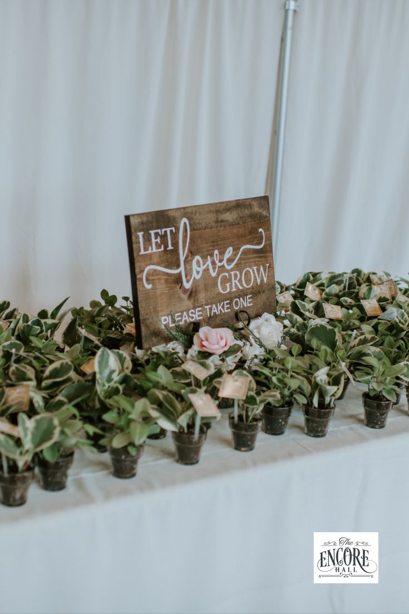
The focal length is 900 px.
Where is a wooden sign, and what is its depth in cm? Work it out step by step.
Position in the image: (200, 265)
Opposite edges: (132, 296), (270, 233)
Size in pixels = √((270 - 132)² + (296 - 233)²) = 152 px
True size ≈ 30.5 cm
Distance from the camera = focal length · true size / size in pixels = 900 · 30.5 / 152 = 180.6 cm
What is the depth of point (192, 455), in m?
1.496
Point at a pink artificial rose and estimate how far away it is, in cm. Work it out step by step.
Position in the image: (213, 339)
Opposite edges: (193, 340), (232, 339)
Size in pixels = √((232 - 193)² + (340 - 339)²) = 39 px
True size ≈ 7.2 cm
Distance from the camera = focal length · true size / size in pixels = 900 · 7.2 / 39 = 166.2 cm
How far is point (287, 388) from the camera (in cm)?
159.7
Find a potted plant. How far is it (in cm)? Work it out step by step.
Position in the image: (122, 411)
Opposite edges: (109, 350), (132, 476)
Size in pixels = √((132 - 109)² + (476 - 350)²) = 128 px
True size ≈ 20.7 cm
Distance from the camera = focal length · true size / size in pixels = 900 · 20.7 / 128 = 145.5 cm
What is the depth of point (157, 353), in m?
1.701
